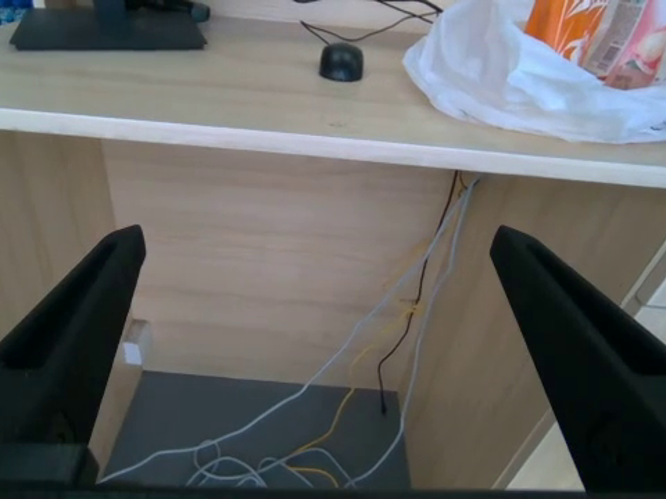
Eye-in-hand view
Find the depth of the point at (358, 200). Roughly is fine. 92 centimeters
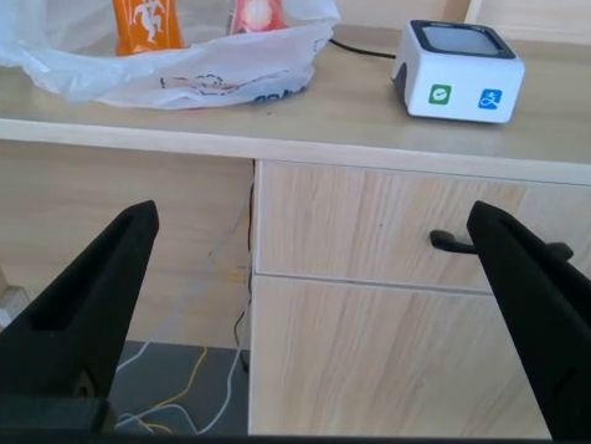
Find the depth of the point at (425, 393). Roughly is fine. 53 centimeters
